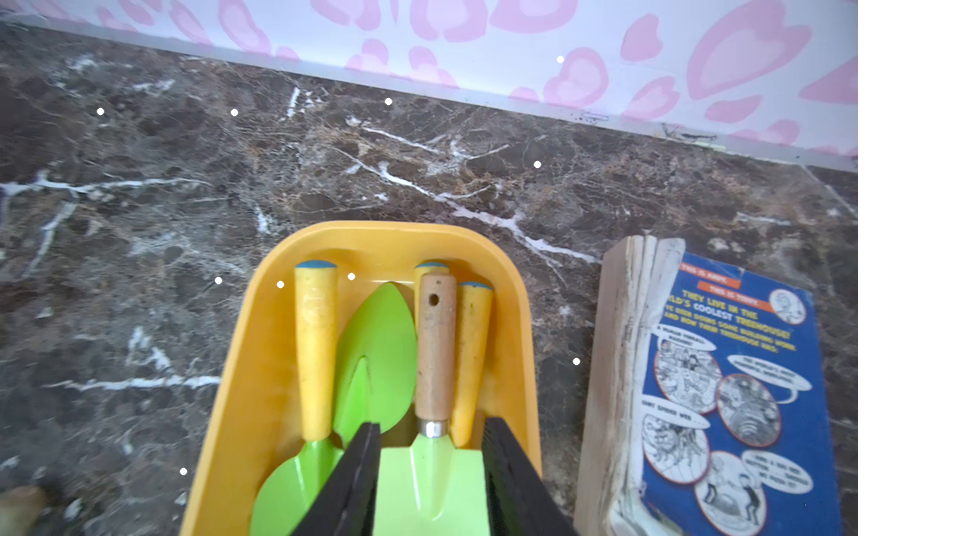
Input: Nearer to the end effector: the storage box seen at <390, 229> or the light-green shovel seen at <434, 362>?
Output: The light-green shovel
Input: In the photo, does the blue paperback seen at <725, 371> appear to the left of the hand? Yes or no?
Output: No
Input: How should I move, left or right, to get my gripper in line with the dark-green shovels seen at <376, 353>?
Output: Left
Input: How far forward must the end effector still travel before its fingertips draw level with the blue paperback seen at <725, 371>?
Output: 8.2 cm
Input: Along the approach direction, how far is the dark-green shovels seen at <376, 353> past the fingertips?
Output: 9.0 cm
